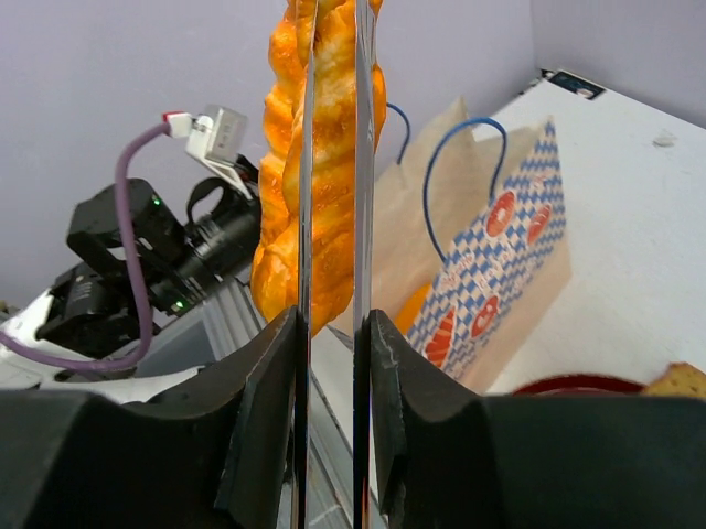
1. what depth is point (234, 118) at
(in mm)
337mm.
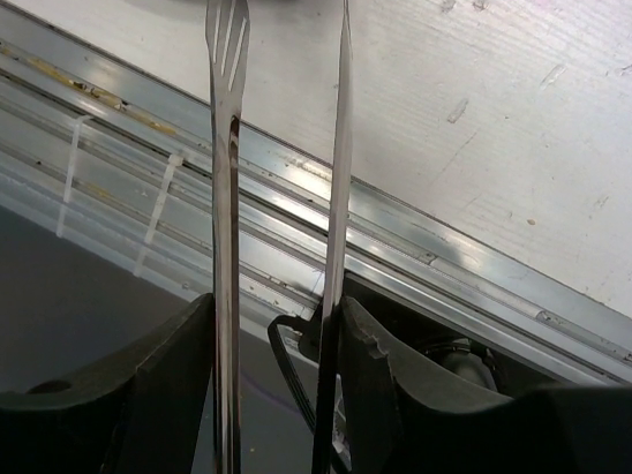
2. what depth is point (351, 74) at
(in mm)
255mm.
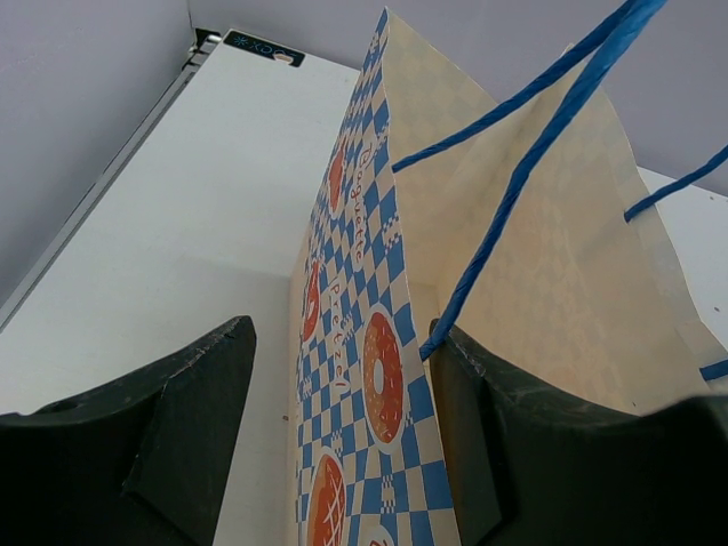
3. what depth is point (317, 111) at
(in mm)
583mm.
